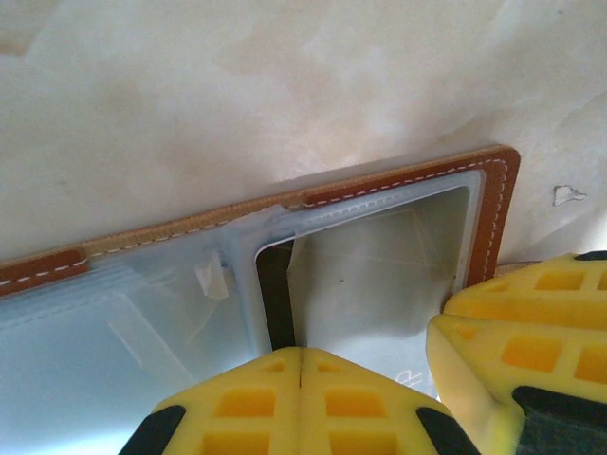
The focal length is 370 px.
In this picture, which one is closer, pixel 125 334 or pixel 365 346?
pixel 125 334

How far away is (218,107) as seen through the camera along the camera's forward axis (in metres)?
0.066

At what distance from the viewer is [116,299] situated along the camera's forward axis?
0.247 feet

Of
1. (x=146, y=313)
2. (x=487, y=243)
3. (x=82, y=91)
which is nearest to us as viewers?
(x=82, y=91)

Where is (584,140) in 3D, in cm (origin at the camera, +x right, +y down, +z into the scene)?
(8.1, -2.5, 10.4)

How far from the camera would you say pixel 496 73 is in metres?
0.083

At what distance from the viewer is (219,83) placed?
6.5cm

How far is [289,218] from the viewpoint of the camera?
0.079 meters

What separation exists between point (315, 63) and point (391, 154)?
27 millimetres

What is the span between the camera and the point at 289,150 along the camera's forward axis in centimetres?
7.5

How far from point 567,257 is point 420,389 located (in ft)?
0.198

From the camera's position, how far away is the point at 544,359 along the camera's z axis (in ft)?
0.247

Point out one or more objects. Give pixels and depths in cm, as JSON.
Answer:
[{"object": "small white scrap", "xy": [566, 194], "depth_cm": 11.3}]

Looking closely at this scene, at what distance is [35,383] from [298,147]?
0.073 metres

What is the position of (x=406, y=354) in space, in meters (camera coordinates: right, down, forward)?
(0.033, 0.037, 0.111)

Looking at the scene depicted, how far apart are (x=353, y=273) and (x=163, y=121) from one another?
54 mm

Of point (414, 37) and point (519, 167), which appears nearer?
point (414, 37)

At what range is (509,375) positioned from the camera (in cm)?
7.0
